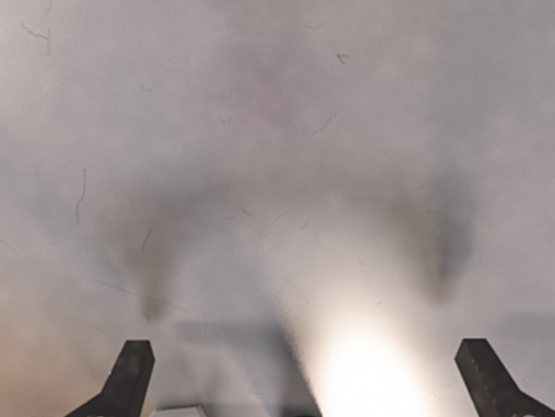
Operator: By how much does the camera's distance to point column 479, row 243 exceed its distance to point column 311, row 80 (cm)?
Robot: 2.7
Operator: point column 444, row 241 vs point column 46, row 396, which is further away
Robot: point column 46, row 396
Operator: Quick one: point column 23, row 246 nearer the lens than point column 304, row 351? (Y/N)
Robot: Y.
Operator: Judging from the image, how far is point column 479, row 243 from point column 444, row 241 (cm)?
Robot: 1.0
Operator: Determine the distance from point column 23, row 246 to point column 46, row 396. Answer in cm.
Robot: 7.3
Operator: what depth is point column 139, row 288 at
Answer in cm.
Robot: 11.6
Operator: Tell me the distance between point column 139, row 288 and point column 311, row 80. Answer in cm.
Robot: 7.6
